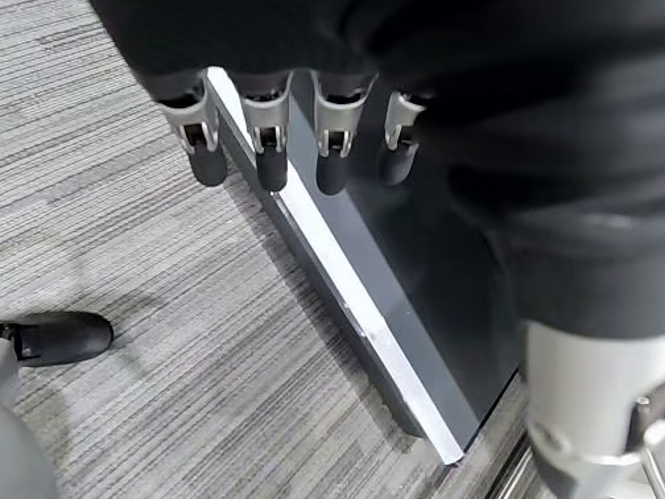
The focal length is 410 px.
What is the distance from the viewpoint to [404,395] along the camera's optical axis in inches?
24.76

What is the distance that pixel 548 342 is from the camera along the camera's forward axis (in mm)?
61

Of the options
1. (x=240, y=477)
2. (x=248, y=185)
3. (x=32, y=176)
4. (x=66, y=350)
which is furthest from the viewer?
(x=248, y=185)

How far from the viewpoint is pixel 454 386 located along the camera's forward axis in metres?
0.689

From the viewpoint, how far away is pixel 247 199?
27.88 inches

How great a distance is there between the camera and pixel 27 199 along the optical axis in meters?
0.541

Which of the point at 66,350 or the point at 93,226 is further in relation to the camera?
the point at 93,226

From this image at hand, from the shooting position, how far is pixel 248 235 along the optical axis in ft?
2.292

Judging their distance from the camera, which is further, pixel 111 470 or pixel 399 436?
pixel 399 436

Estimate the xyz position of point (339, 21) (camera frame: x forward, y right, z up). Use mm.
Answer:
(63, 1, 33)

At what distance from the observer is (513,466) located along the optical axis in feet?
2.250

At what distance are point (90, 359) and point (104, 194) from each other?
23.1 centimetres

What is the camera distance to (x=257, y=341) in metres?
0.676

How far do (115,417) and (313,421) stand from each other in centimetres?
31.5

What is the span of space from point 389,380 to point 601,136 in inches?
24.81

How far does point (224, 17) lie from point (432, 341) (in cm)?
65.9

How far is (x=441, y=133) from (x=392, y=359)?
599 millimetres

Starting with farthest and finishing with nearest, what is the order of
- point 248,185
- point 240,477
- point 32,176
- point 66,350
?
point 248,185 → point 240,477 → point 32,176 → point 66,350

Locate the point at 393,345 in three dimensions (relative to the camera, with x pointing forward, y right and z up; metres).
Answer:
(0.629, 0.094, -0.149)

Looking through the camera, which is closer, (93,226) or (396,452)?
(93,226)

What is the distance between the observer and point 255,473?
0.636 metres

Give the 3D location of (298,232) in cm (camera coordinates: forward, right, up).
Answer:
(58.3, -4.8, 2.2)

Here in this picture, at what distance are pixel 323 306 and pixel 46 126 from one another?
496 millimetres
